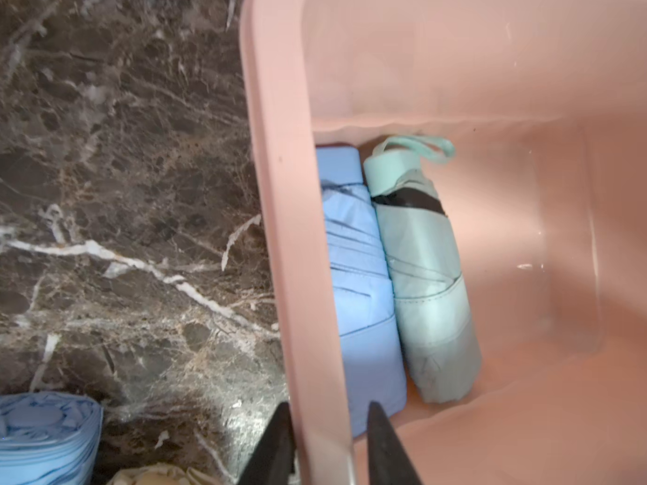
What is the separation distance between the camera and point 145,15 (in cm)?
19.4

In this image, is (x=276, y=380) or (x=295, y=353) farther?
(x=276, y=380)

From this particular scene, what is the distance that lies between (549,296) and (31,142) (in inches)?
15.46

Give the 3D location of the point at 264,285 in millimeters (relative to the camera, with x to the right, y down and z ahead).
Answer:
(-41, 28, 215)

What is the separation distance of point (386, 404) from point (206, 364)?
115 millimetres

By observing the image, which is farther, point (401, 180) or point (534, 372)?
point (534, 372)

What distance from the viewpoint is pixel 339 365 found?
0.078m

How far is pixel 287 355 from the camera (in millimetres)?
77

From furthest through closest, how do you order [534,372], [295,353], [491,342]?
[491,342] → [534,372] → [295,353]

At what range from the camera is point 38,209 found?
0.177 metres

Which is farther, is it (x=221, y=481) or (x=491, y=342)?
(x=491, y=342)

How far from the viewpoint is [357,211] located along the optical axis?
7.43 inches

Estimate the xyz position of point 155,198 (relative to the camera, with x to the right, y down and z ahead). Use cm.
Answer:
(-10.4, -2.5, 19.5)

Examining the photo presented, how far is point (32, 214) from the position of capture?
0.176 metres

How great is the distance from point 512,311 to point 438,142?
6.08 inches

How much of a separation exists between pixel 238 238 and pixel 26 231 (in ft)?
0.371

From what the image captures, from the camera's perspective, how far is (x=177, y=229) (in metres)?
0.199

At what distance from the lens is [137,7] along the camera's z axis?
19.2 cm

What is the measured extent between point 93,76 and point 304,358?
20.7cm

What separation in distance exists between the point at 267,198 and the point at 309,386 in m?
0.043

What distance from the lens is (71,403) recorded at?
171 mm

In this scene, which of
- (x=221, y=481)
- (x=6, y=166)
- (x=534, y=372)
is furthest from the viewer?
(x=534, y=372)

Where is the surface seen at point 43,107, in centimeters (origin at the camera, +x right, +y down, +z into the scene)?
(-15.7, -7.2, 17.8)
